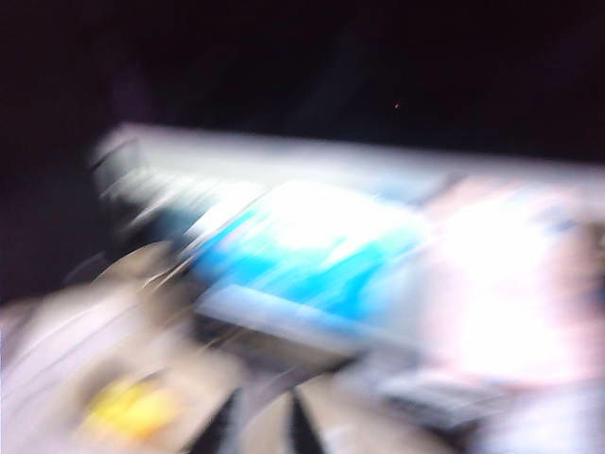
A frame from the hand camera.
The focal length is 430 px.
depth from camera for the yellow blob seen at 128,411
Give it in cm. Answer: 46.9
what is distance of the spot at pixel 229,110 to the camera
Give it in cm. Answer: 66.0
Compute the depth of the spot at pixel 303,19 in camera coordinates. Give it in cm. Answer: 55.8
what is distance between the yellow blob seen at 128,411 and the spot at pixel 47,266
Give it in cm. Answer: 23.7
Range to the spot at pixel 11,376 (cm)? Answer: 55.5
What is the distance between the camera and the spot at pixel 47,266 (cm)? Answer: 57.6
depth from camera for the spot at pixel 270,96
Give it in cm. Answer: 62.7
